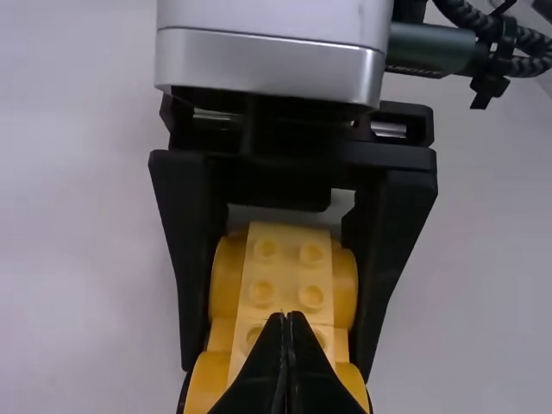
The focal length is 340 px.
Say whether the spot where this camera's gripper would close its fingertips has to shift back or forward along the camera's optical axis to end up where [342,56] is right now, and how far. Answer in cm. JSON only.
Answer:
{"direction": "back", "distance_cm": 2.7}

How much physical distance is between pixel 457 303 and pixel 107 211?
0.573 ft

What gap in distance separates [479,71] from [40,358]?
0.580ft

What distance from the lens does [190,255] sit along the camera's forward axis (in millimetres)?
109

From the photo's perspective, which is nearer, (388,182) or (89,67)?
(388,182)

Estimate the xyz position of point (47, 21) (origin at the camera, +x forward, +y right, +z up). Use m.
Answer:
(0.274, -0.193, 0.154)

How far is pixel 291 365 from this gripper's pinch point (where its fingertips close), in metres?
0.028

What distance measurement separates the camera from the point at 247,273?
108mm

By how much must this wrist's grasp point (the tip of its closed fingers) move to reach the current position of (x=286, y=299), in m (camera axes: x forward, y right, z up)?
(0.010, 0.001, 0.006)

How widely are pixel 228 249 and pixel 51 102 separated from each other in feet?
0.584

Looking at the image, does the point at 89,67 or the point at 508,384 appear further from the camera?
the point at 89,67

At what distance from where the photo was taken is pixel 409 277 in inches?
6.45

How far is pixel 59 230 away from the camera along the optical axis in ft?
0.508

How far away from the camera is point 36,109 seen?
20.5 cm

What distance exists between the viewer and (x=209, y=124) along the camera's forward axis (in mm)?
107

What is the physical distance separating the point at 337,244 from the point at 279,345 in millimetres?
62

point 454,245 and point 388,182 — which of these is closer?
point 388,182

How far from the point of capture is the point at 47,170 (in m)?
0.176

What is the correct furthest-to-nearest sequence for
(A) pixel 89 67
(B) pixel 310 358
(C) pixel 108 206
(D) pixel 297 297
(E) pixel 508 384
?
(A) pixel 89 67, (C) pixel 108 206, (E) pixel 508 384, (D) pixel 297 297, (B) pixel 310 358

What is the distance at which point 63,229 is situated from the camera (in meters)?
0.156

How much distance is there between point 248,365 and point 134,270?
0.102 metres

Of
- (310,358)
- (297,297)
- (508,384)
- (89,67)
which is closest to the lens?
(310,358)

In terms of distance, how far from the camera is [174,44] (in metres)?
0.071

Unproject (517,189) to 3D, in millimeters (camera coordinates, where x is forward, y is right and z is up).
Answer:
(215, 151, 14)

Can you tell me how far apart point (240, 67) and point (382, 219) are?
0.211 feet

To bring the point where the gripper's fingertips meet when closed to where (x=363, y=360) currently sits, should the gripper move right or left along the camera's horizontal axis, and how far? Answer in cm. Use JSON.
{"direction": "right", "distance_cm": 2.7}

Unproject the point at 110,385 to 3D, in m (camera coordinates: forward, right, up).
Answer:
(0.119, -0.062, -0.063)
